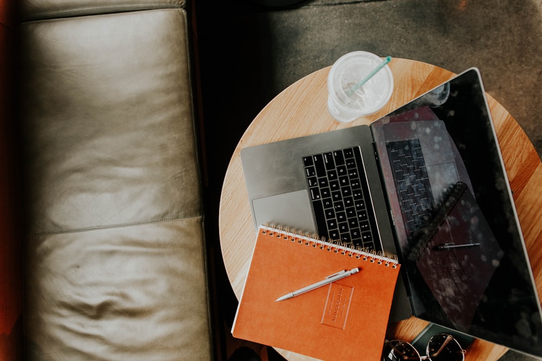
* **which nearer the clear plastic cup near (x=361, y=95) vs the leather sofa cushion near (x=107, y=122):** clear plastic cup
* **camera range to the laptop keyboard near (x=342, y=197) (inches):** 29
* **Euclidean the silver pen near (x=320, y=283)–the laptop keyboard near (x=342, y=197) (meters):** 0.16
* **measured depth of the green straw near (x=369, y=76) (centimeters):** 62
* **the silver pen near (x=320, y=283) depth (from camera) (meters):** 0.66
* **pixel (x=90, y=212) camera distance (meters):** 0.81
